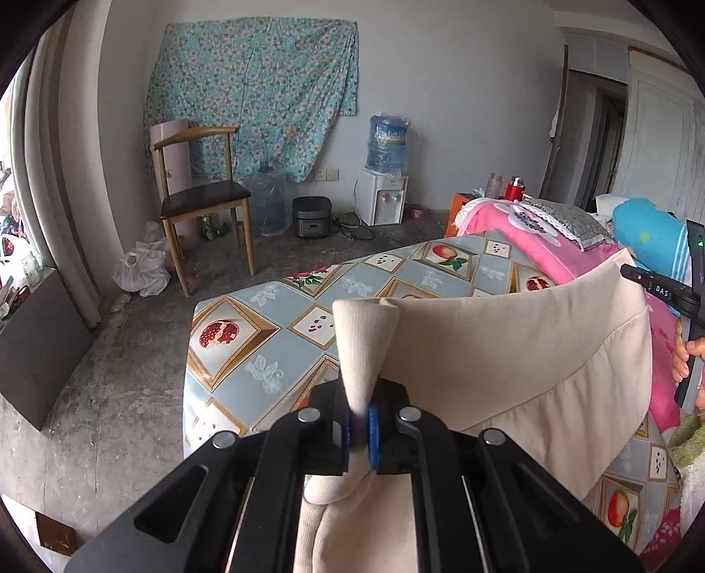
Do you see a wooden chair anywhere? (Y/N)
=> Y
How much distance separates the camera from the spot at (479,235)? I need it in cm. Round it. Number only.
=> 63
